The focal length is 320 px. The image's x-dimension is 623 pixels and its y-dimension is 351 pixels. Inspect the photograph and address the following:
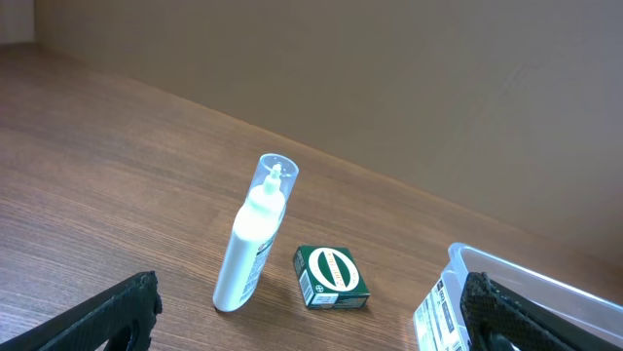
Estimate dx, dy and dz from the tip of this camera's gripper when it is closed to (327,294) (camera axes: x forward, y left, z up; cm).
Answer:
(20.4, -1.5, -7.9)

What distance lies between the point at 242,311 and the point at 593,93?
63.1 centimetres

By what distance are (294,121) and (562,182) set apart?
534mm

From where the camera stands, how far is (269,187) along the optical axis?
0.231 m

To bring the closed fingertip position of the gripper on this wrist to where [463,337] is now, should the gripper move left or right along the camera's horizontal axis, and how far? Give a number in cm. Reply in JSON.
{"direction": "right", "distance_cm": 11.8}

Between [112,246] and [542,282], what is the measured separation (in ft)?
1.373

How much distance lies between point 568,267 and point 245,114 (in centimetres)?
68.6

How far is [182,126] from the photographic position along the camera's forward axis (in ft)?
1.698

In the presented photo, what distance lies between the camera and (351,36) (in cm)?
52.2

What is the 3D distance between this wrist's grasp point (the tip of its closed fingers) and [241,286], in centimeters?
17.8

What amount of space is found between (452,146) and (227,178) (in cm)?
42.0

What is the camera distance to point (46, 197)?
0.304 m

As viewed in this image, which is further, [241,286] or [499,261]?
[499,261]

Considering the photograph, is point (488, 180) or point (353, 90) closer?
point (353, 90)

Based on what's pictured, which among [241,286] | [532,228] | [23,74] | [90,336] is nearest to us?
[90,336]

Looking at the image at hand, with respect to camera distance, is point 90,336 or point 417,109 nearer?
point 90,336

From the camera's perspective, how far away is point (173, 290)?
271 mm

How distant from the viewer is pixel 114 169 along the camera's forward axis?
14.66 inches

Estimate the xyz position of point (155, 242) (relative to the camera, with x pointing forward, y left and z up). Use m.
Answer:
(0.306, 0.153, -0.064)

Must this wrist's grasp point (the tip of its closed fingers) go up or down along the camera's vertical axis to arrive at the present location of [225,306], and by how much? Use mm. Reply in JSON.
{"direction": "down", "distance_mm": 76}

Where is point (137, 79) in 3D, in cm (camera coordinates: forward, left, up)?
(60.3, 33.5, 18.6)

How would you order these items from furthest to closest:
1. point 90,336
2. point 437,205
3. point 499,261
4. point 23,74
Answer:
point 437,205
point 23,74
point 499,261
point 90,336

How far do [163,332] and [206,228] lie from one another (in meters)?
0.124

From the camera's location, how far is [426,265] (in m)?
0.436

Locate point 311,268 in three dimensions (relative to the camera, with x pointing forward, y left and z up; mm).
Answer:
(317, 1, -92)

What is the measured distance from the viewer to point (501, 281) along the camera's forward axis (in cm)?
32.1

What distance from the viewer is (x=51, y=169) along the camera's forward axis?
1.102 feet
